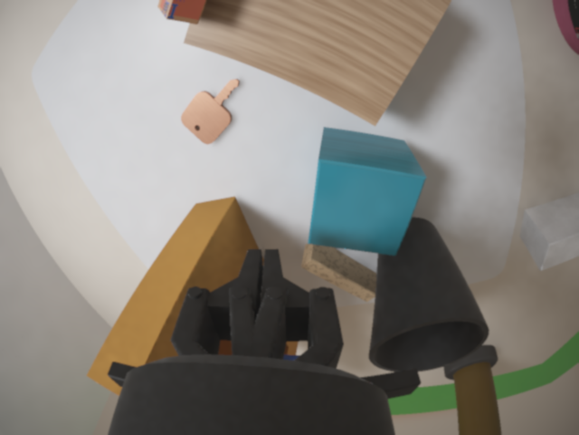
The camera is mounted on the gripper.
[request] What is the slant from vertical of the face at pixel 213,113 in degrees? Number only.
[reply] 90
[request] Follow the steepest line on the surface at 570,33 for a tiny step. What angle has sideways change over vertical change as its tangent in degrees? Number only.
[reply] 0
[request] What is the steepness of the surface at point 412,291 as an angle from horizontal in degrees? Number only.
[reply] 83
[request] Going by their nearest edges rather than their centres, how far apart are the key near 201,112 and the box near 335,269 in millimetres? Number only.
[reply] 97
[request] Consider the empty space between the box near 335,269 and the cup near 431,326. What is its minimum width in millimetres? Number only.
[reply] 13
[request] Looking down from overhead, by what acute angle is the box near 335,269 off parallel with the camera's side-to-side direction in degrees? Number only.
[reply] 32
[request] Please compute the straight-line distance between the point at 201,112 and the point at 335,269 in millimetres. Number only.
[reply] 137
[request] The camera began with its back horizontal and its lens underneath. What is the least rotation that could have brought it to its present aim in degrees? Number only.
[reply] 38
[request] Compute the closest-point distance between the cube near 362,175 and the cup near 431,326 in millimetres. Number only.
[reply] 10
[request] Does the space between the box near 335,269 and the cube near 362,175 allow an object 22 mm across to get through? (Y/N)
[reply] Y
